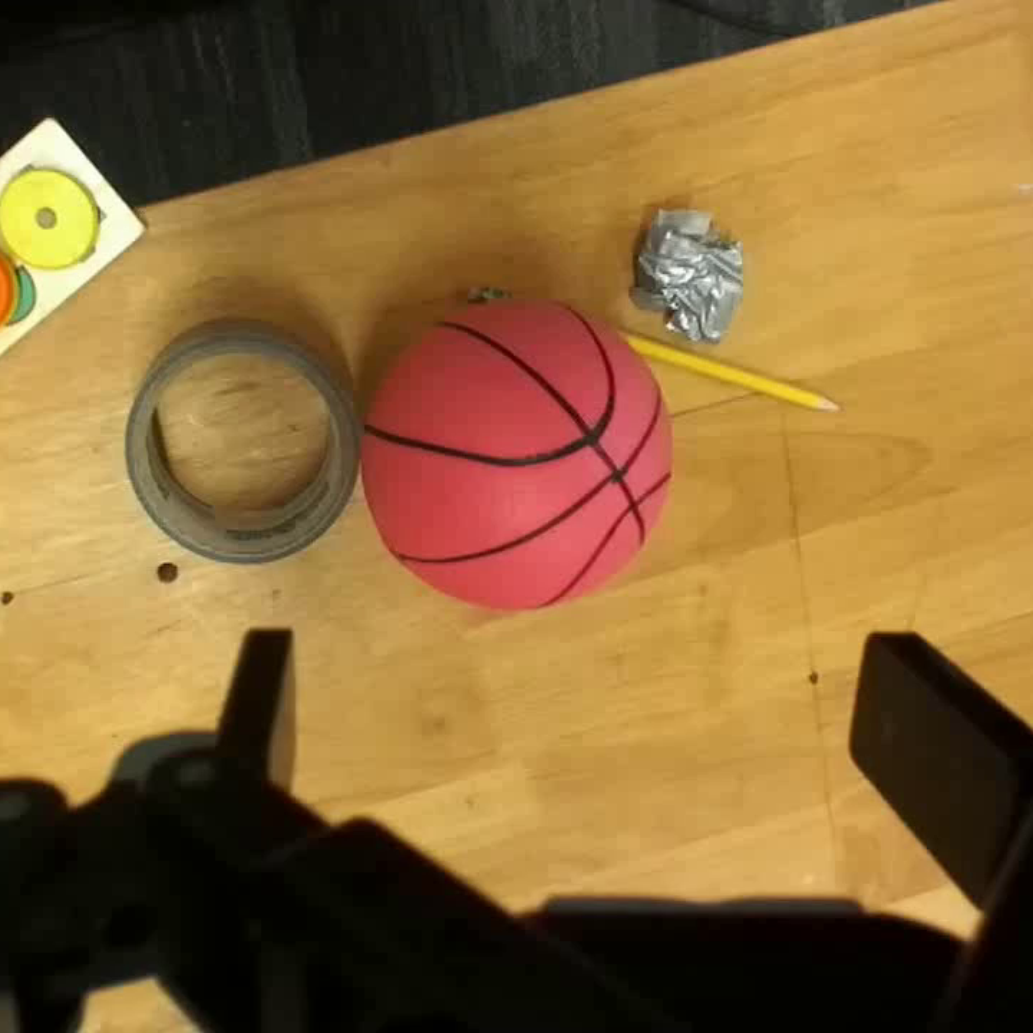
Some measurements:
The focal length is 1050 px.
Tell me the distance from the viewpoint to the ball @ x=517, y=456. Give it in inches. Somewhere near 13.8 inches.
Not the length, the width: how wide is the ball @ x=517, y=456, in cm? Looks like 11.0 centimeters.
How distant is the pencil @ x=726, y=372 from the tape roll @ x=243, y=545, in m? They're about 0.226 meters apart.
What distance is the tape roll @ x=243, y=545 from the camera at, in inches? The camera is 16.9 inches from the tape roll @ x=243, y=545.
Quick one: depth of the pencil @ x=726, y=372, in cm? Approximately 46.8 centimeters.
